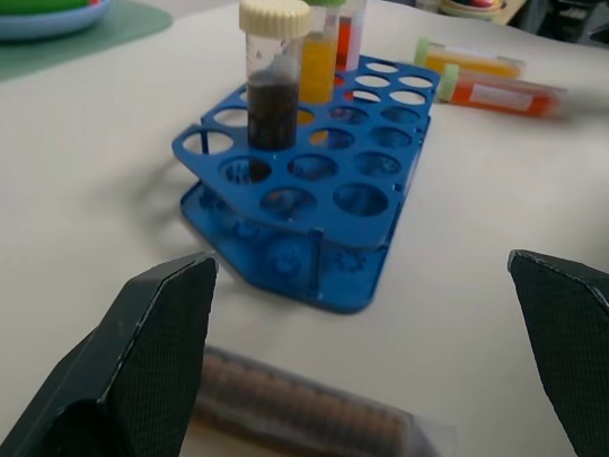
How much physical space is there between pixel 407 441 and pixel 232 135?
184 millimetres

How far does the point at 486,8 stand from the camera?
1219mm

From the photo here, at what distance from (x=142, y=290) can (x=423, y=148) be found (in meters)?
0.317

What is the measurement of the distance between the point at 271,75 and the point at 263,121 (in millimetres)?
25

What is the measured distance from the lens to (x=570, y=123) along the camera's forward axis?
0.414 metres

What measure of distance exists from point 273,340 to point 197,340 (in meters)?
0.123

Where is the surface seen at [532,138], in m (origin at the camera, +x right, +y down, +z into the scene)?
(0.203, -0.080, 0.385)

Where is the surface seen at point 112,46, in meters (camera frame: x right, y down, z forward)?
(-0.208, -0.197, 0.488)

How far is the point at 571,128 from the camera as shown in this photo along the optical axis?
15.97 inches

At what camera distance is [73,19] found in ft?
1.503

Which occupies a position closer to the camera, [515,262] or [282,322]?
[515,262]

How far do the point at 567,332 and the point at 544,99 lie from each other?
1.315ft

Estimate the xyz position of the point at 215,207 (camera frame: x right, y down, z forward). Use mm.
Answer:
(-54, -13, 275)

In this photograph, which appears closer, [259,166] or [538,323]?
[538,323]

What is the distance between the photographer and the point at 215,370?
0.565 ft

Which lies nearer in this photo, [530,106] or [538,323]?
[538,323]

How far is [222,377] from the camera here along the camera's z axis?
0.560 feet

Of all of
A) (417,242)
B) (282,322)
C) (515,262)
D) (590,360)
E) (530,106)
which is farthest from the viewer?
(530,106)

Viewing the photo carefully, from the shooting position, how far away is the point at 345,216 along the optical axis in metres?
0.211

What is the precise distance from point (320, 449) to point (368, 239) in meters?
0.088

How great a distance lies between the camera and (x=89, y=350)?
64mm

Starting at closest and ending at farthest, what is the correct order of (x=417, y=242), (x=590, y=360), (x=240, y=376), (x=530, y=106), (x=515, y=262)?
1. (x=590, y=360)
2. (x=515, y=262)
3. (x=240, y=376)
4. (x=417, y=242)
5. (x=530, y=106)

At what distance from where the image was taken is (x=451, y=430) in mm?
177
